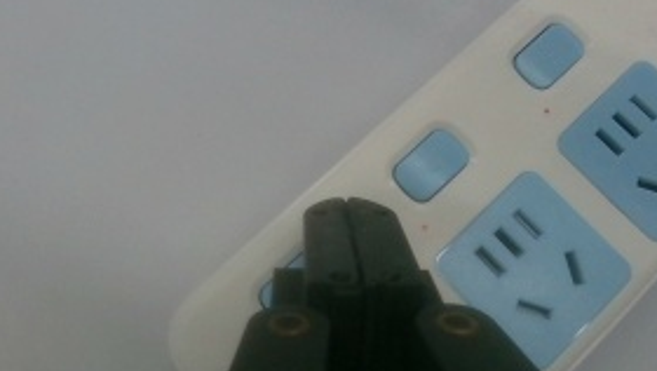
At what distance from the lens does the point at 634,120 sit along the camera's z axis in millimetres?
129

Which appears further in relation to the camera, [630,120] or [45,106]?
[45,106]

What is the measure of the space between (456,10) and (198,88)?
0.084 meters

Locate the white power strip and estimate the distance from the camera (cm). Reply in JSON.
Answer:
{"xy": [508, 177], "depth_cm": 12.3}

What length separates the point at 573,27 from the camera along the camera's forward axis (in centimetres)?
13.4

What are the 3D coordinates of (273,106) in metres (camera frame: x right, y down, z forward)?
(-0.017, -0.024, 0.154)

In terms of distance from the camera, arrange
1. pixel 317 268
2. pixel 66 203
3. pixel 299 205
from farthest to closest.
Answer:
pixel 66 203 → pixel 299 205 → pixel 317 268

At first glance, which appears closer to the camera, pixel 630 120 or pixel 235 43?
pixel 630 120

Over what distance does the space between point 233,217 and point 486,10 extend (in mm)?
103

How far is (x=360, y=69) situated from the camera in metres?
0.159

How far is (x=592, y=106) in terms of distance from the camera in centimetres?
12.9

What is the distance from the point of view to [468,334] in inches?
2.70

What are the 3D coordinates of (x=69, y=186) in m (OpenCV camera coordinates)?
(-0.076, 0.000, 0.144)

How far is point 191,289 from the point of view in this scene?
14.1 centimetres

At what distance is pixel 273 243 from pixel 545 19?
3.50 inches

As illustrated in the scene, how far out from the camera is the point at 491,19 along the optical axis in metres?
0.166

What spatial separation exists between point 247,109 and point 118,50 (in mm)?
44

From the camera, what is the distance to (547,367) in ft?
0.373
